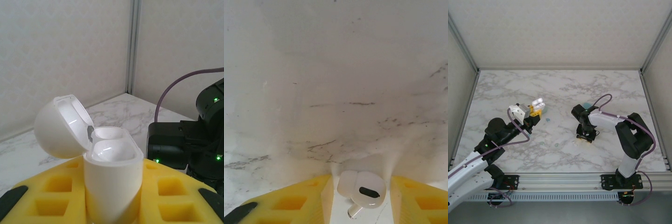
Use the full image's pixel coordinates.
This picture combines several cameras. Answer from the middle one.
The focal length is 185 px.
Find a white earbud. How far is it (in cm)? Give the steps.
Location: (362, 189)
Opposite edges: (344, 196), (382, 179)
Size in the image = sqrt((382 - 344)^2 + (196 - 179)^2) = 42 px
Actual size ≈ 2.0 cm
Distance = focal length * actual size / size in the image = 185 * 2.0 / 42 = 8.8 cm
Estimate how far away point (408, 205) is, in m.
0.063
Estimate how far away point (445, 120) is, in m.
0.076
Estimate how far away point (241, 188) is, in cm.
9.4
